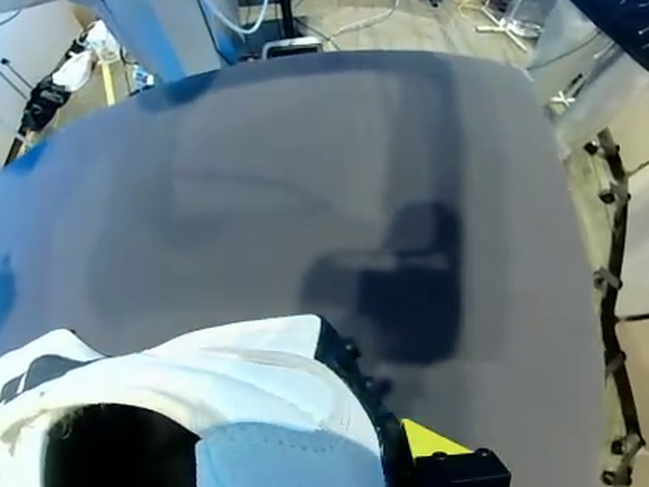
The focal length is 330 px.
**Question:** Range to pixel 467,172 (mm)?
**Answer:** approx. 410 mm

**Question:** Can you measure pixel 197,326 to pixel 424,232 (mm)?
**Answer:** approx. 300 mm

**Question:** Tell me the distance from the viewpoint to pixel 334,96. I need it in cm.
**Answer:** approx. 45.6 cm

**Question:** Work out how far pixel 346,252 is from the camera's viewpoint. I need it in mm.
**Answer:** approx. 384 mm

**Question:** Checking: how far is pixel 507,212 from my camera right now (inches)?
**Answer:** approx. 15.4 in

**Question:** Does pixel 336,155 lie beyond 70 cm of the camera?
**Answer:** nope

